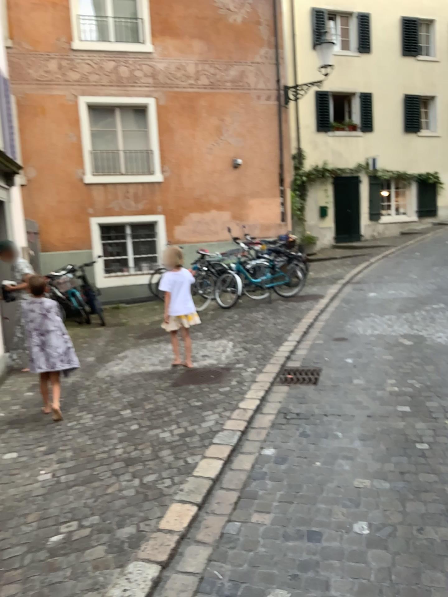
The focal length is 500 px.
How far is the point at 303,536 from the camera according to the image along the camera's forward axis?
7.79 ft

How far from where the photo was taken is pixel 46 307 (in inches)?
169

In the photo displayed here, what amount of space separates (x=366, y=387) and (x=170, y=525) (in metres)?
2.29

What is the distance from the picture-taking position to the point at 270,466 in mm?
3037

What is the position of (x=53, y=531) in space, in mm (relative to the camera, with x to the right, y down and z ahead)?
(-870, 1195, 2551)

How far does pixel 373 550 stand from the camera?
2.25m

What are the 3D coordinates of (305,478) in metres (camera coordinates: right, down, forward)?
(0.46, 1.04, 2.88)

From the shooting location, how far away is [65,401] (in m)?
4.70

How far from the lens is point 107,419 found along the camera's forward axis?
13.3 feet

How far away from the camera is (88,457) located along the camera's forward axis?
338 cm

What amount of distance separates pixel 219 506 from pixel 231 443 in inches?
28.0

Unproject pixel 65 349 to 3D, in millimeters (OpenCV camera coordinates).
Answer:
(-1407, 468, 4426)

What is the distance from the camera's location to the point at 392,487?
2.71 m

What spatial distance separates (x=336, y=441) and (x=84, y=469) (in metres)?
1.64

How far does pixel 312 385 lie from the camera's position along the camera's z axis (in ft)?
14.4

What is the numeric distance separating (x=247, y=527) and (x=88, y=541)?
77cm
